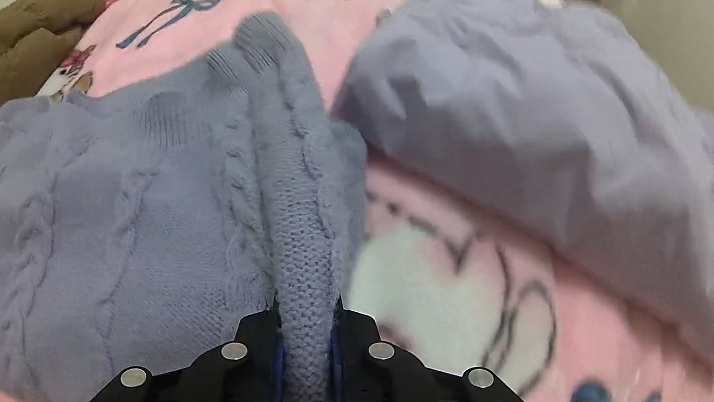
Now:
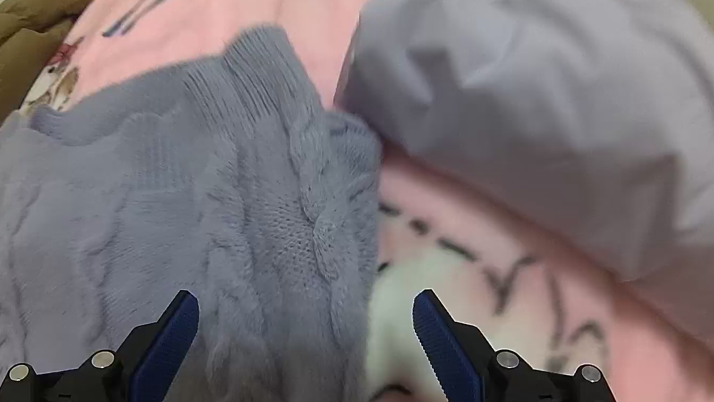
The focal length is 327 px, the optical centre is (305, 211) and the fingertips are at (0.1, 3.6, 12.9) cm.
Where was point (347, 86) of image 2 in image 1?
[343, 106]
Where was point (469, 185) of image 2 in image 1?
[431, 178]
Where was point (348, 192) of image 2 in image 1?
[343, 176]
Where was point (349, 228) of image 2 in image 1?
[344, 199]
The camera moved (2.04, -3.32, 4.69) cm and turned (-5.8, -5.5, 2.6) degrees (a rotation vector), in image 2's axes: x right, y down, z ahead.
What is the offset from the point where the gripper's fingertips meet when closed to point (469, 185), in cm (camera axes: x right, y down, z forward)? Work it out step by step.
In image 1: (431, 178)
Lens distortion: large, but it mostly cancels out here
With the camera's turn undone = (431, 178) rotated by (5.8, 5.5, -2.6) degrees = (469, 135)
Disparity in y = 135 - 185 = -50 px
Pixels from centre = 135 - 211 = -76 px
Depth = (focal length × move down - pixels from centre × move ahead) / disparity = (327 × (-3.32) - (-76) × 4.69) / (-50) = (-1085.64 - (-356.44)) / (-50) = -729.2 / (-50) = 14.6 cm
Right of the camera ≈ 8.0 cm
Down from the camera ≈ -1.3 cm
From the fingertips = (right, down, depth) - fingertips = (8.0, -1.3, 14.6) - (0.1, 3.6, 12.9) = (7.9, -4.9, 1.7) cm
Between the fingers? no
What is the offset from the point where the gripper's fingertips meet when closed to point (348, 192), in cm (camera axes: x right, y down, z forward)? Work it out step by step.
In image 1: (343, 176)
Lens distortion: small
With the camera's turn undone = (343, 176) rotated by (5.8, 5.5, -2.6) degrees = (374, 139)
Disparity in y = 139 - 192 = -53 px
Pixels from centre = 139 - 211 = -72 px
Depth = (focal length × move down - pixels from centre × move ahead) / disparity = (327 × (-3.32) - (-72) × 4.69) / (-53) = (-1085.64 - (-337.68)) / (-53) = -747.96 / (-53) = 14.1 cm
Right of the camera = (x - centre x) × depth / focal length = (348 - 305) × 14.1 / 327 = 1.9 cm
Down from the camera = (y - centre y) × depth / focal length = (192 - 211) × 14.1 / 327 = -0.8 cm
From the fingertips = (right, down, depth) - fingertips = (1.9, -0.8, 14.1) - (0.1, 3.6, 12.9) = (1.8, -4.4, 1.2) cm
Between the fingers? no
